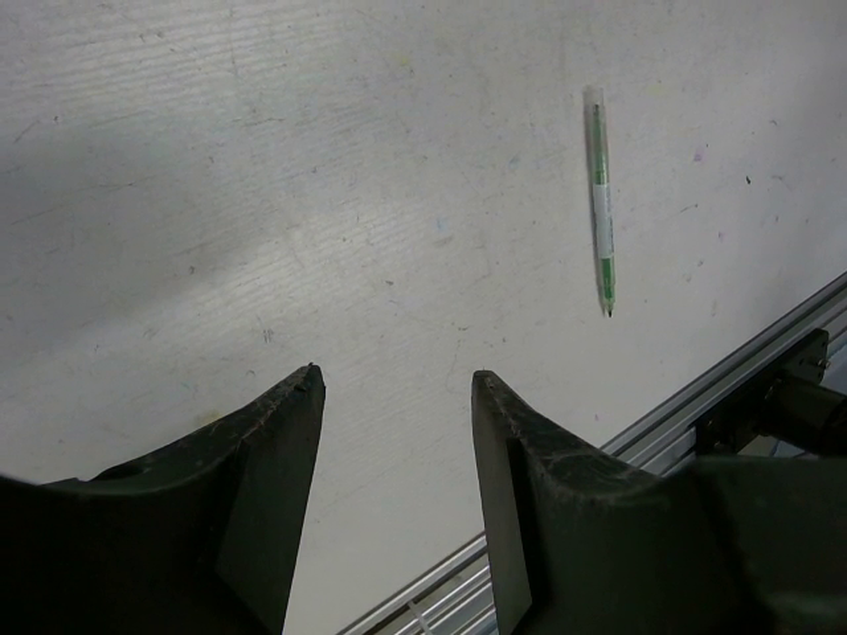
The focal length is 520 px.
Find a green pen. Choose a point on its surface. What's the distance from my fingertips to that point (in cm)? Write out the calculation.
Where the fingertips would meet: at (394, 381), depth ≈ 14.9 cm
Green pen: at (598, 148), depth ≈ 30.4 cm
Forward = object depth - fingertip depth = 30.4 - 14.9 = 15.5 cm
Right of the fingertips ≈ 11.4 cm
Down from the fingertips ≈ -11.9 cm
Distance = sqrt(forward^2 + right^2 + down^2) = sqrt(15.5^2 + 11.4^2 + (-11.9)^2) = 22.6 cm
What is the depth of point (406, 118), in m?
0.245
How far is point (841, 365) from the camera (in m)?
0.596
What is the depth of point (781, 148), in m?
0.404
